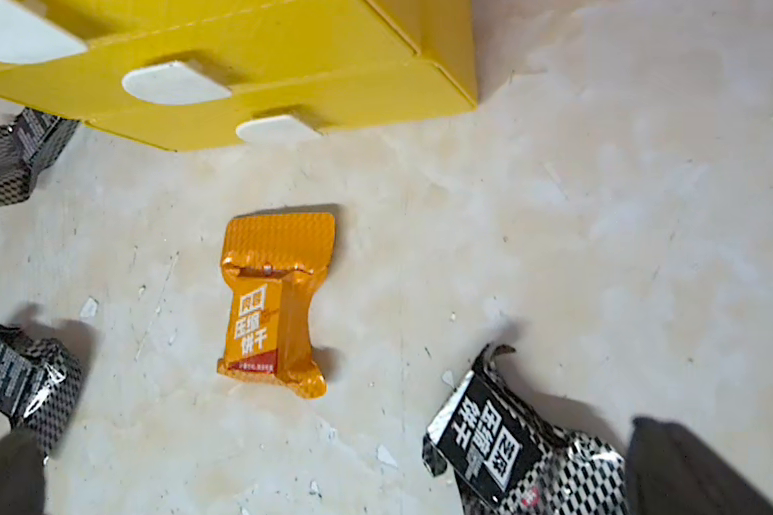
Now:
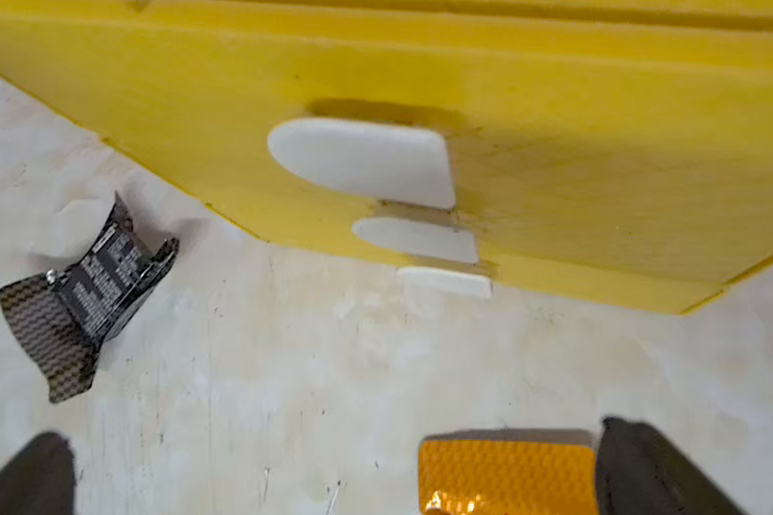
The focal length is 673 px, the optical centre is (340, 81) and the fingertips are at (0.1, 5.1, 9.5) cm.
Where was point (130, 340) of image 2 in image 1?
[59, 168]
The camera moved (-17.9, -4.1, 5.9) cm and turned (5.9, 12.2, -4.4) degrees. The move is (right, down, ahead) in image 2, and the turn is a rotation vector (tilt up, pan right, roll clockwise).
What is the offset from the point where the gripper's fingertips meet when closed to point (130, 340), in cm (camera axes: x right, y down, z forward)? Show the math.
Match in image 1: (59, 168)
Lens distortion: small
With the camera's turn undone = (59, 168) rotated by (-5.9, -12.2, 4.4) degrees = (-146, 224)
Disparity in x = -146 − 130 = -276 px
Pixels from centre = -146 − 340 = -486 px
Depth = (focal length × move right − pixels from centre × move ahead) ÷ disparity = (673 × (-17.9) − (-486) × 5.9) ÷ (-276) = (-12046.7 − (-2867.4)) ÷ (-276) = -9179.3 ÷ (-276) = 33.3 cm
Right of the camera ≈ -10.5 cm
Down from the camera ≈ 12.0 cm
Offset = (right, down, depth) − fingertips = (-10.5, 12.0, 33.3) − (0.1, 5.1, 9.5) = (-10.6, 6.9, 23.8) cm
Would closing now pinch that exact spot? no
